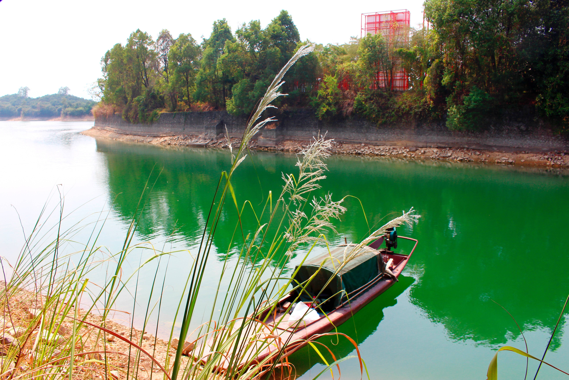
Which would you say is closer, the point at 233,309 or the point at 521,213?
the point at 233,309

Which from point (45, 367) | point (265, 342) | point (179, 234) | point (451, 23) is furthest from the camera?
point (451, 23)

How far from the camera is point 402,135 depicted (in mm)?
22656

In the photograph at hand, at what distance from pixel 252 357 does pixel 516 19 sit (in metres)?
20.7

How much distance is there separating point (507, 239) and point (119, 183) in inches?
572

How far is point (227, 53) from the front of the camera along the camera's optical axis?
27375 millimetres

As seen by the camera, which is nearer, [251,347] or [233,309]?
[251,347]

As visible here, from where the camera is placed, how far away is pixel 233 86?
27.4m

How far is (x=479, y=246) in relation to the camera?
27.9 feet

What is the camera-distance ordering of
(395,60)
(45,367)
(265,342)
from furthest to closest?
1. (395,60)
2. (265,342)
3. (45,367)

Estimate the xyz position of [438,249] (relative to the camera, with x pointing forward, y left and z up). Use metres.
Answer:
(8.38, -3.63, -1.40)

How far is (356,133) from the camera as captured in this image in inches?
969

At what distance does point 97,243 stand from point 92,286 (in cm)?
204

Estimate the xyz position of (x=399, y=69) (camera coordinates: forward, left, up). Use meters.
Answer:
(24.12, -7.82, 8.18)

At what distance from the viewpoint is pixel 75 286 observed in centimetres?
160

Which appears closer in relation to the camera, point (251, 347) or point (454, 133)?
point (251, 347)

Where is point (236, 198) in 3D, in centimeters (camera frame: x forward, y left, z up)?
(1277, 171, -31)

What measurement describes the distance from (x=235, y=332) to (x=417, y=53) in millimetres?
24051

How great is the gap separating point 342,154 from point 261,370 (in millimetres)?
21524

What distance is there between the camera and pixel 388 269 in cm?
611

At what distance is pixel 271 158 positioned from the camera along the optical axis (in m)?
22.9

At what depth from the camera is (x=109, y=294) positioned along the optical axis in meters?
1.46

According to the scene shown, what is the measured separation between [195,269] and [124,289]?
6325mm
